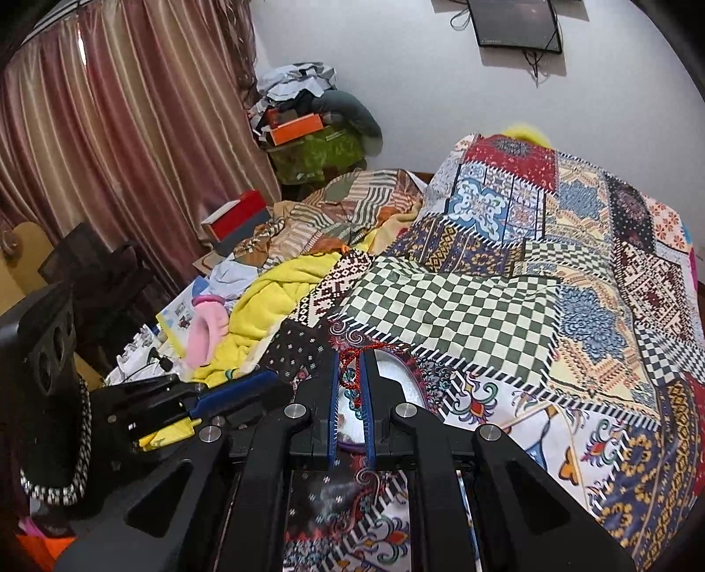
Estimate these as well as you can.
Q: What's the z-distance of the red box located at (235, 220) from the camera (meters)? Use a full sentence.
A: In camera coordinates, the red box located at (235, 220) has a depth of 1.064m.
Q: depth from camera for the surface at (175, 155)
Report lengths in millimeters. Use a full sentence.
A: The distance between the lens and the surface at (175, 155) is 1272mm.
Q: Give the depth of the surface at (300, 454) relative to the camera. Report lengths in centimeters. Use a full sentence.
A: The camera sees the surface at (300, 454) at a depth of 6.4cm.
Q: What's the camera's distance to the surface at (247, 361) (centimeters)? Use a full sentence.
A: Measured from the camera, the surface at (247, 361) is 37.6cm away.
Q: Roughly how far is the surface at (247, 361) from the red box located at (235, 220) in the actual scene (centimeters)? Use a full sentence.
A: The straight-line distance between the surface at (247, 361) and the red box located at (235, 220) is 85.6cm.
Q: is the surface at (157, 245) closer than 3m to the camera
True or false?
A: true
